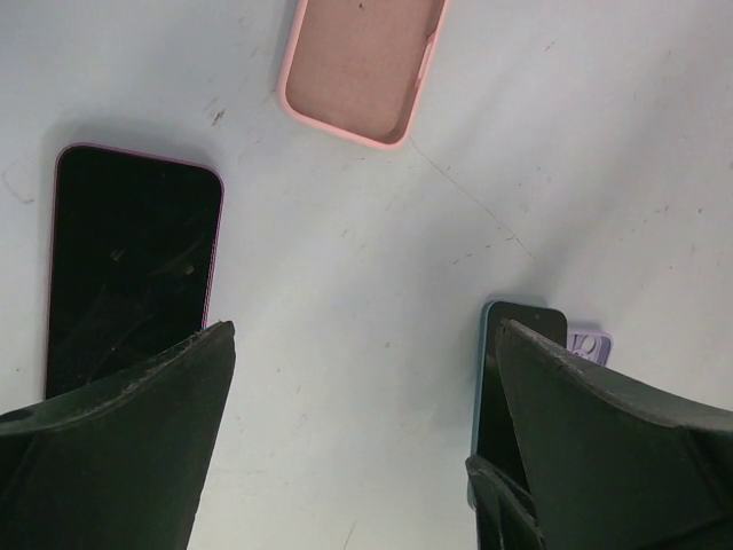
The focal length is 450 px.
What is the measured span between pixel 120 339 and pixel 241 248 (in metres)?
0.077

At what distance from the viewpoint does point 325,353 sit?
0.281m

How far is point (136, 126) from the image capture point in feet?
0.686

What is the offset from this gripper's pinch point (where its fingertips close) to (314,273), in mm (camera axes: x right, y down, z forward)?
(-31, -18, 115)

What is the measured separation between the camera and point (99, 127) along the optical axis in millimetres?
203

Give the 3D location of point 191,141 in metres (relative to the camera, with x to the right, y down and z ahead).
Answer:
(-0.088, -0.065, 0.220)

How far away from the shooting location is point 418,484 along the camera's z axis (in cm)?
34.4

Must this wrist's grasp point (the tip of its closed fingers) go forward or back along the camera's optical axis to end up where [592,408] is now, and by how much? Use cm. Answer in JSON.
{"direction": "back", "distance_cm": 6.3}

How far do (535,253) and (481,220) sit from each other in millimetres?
58

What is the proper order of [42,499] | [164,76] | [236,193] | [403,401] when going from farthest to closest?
[403,401]
[236,193]
[164,76]
[42,499]

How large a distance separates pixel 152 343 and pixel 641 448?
0.748 feet

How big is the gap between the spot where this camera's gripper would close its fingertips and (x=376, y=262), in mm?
131

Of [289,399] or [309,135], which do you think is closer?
[309,135]

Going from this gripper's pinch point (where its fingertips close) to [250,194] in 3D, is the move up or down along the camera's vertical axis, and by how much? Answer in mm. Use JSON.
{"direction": "up", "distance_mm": 60}

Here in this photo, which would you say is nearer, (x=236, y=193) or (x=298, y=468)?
(x=236, y=193)

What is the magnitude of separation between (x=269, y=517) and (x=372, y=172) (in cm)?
23.6

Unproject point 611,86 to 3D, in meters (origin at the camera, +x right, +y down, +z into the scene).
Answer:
(0.170, -0.132, 0.315)

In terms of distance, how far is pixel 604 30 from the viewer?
0.299m

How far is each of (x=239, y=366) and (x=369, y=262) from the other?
0.322 feet

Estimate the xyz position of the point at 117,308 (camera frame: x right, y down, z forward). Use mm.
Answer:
(-127, 18, 223)

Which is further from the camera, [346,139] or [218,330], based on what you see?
[346,139]

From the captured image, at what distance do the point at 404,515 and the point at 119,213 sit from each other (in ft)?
0.966

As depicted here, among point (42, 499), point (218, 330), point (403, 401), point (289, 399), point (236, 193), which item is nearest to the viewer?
point (42, 499)

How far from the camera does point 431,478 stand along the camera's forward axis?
0.348 meters

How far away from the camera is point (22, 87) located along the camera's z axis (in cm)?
18.9

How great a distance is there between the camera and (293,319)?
0.875 feet

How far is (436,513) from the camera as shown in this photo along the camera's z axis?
361 mm
